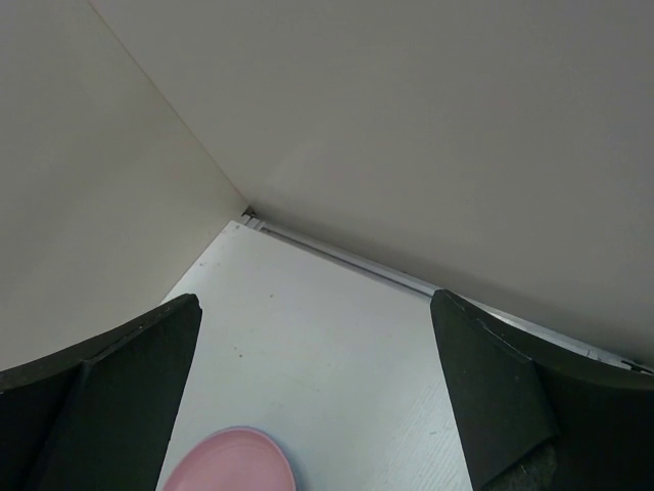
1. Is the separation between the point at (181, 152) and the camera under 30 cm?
No.
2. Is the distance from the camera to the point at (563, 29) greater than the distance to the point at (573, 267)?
No.
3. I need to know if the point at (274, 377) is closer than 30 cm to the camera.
No.
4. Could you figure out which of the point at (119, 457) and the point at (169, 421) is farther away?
point at (169, 421)
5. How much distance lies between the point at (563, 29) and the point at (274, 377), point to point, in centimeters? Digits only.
50.5
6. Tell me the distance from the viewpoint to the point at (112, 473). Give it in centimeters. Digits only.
9.0
